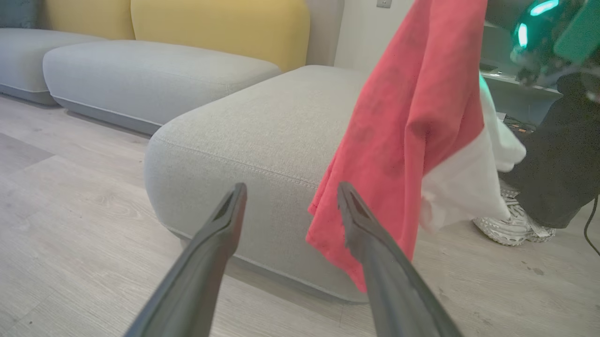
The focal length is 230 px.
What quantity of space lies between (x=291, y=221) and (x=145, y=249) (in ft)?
1.569

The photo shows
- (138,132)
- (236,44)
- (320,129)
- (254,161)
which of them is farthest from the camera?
(236,44)

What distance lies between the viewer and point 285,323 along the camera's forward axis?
0.507 m

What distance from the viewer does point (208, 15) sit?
1.357 metres

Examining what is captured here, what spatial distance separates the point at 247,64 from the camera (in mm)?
1182

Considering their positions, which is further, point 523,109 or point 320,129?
point 523,109

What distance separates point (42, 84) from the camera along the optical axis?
1214 millimetres

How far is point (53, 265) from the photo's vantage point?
54.8 cm

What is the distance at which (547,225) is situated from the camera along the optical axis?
728 mm

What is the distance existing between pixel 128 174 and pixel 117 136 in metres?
0.372

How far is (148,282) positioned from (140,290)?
2.2 centimetres

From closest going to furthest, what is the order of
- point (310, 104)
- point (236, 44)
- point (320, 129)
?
point (320, 129) < point (310, 104) < point (236, 44)

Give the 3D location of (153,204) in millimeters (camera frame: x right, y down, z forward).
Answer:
(-341, 100, 538)

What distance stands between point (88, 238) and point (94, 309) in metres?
0.237

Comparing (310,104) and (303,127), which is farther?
(310,104)

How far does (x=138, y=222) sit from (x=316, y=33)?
54.61 inches

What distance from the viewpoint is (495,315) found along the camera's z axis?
1.820 ft

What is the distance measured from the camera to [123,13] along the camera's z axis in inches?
60.06

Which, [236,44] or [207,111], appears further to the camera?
[236,44]

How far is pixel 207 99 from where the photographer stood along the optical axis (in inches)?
35.45

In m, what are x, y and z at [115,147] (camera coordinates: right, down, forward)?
(-0.835, -0.069, 1.034)

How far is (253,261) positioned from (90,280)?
412 millimetres

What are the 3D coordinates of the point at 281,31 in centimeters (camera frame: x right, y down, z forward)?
(-8.6, -73.3, 126.9)
